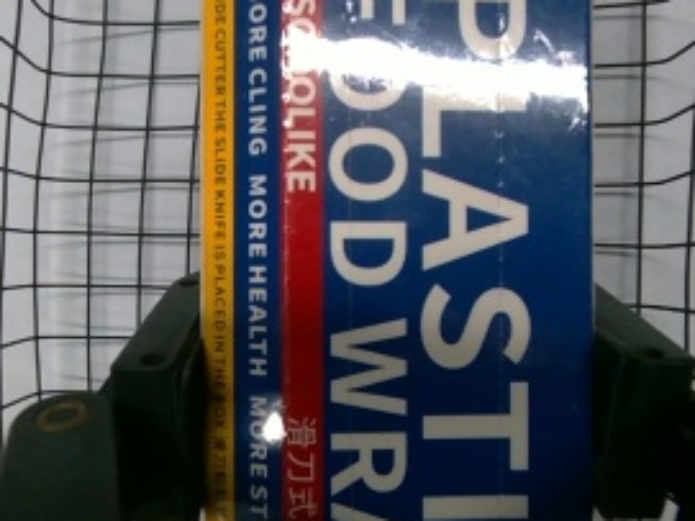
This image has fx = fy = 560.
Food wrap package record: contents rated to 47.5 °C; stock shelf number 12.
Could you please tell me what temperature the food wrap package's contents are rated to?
47.5 °C
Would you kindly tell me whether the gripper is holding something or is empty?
Holding something
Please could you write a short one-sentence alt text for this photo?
A blue package of plastic food wrap with red and yellow stripes sits between dark gripper jaws, with black wire mesh behind it.
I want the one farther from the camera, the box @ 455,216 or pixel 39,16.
Pixel 39,16
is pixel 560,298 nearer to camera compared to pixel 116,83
Yes
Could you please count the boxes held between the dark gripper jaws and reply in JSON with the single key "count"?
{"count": 1}
